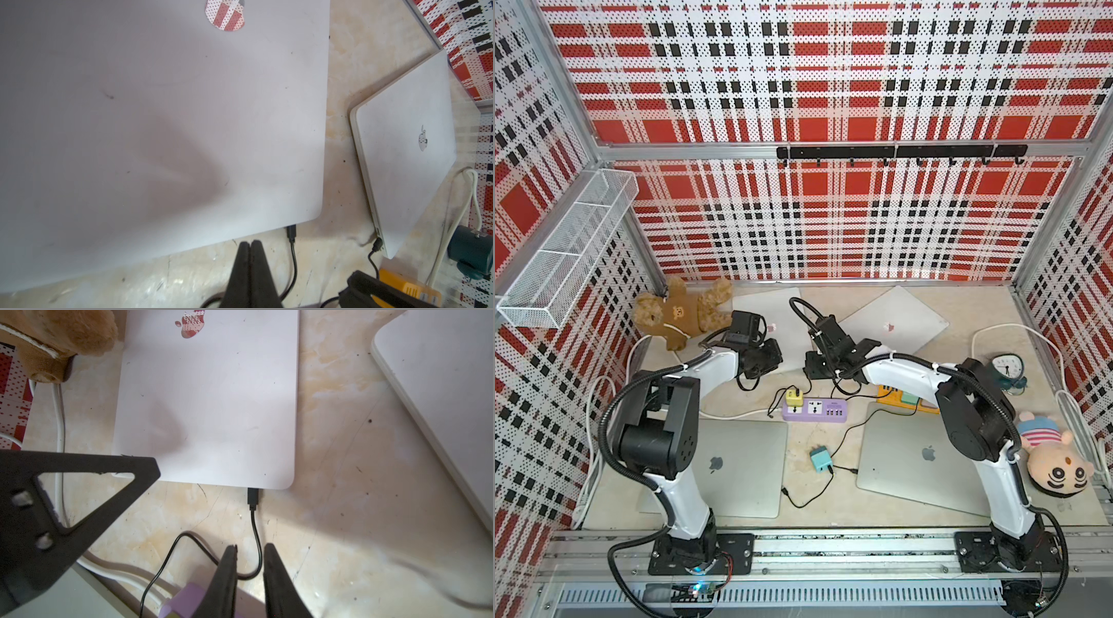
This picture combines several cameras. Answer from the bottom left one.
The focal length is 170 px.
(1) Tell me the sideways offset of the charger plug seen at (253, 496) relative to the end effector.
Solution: 0.004 metres right
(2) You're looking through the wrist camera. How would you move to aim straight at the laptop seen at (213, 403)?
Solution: 0.033 metres left, then 0.061 metres up
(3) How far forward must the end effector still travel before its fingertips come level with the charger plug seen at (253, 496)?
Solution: 0.056 metres
